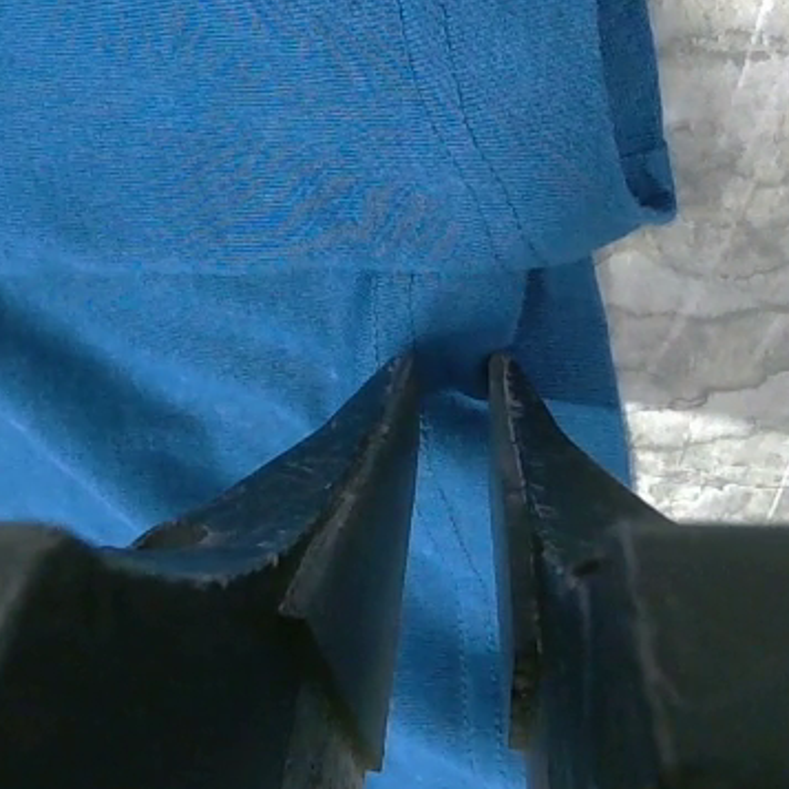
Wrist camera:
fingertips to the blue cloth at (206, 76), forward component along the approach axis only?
2.6 centimeters
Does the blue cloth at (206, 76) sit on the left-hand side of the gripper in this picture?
yes
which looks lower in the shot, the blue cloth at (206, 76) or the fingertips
the fingertips
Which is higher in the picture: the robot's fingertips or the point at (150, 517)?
the robot's fingertips
